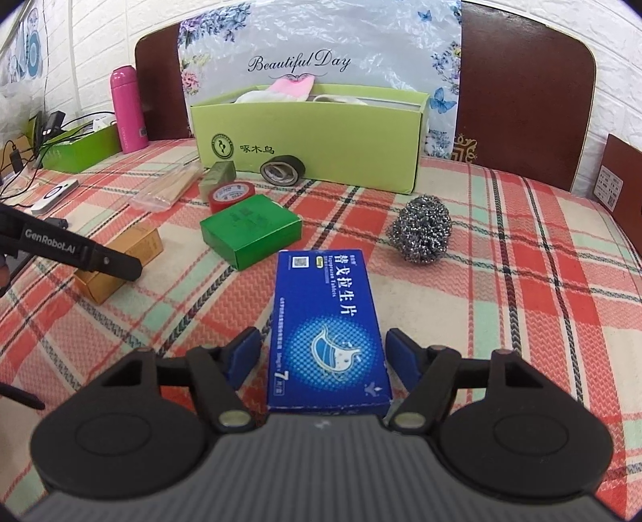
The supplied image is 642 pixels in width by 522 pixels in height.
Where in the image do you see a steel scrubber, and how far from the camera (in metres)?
(421, 229), 0.202 metres

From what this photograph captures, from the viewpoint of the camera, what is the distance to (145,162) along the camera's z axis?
42.7 centimetres

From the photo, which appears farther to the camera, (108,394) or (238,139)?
(238,139)

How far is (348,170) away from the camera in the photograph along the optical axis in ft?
0.99

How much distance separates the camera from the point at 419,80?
344 mm

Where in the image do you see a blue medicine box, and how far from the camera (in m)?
[327, 321], 0.140 m

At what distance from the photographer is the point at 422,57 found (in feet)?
1.06

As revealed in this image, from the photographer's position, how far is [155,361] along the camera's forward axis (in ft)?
0.25

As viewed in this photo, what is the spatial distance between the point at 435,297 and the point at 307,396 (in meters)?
0.12

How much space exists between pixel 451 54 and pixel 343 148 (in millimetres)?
226

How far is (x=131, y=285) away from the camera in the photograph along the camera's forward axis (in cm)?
20.2

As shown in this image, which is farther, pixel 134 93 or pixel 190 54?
pixel 134 93

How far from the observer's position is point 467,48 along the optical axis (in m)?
0.29

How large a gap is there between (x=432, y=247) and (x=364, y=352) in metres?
0.11

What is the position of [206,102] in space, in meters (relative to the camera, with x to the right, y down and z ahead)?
(-0.154, -0.210, 0.339)

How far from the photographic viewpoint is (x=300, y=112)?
27.7 centimetres

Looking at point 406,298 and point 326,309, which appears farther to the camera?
point 406,298

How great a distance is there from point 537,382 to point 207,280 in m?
0.20

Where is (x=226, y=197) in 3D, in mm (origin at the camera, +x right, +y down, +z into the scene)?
(-89, -59, 268)
